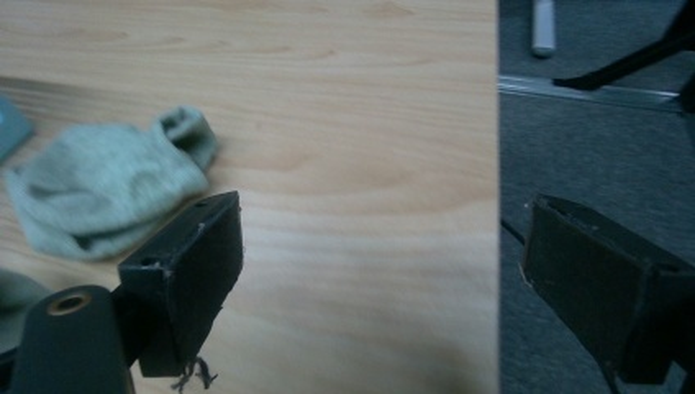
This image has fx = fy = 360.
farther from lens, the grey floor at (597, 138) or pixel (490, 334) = the grey floor at (597, 138)
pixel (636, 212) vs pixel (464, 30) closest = pixel (464, 30)
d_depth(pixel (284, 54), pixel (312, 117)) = 4.2cm
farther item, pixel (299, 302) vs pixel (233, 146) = pixel (233, 146)
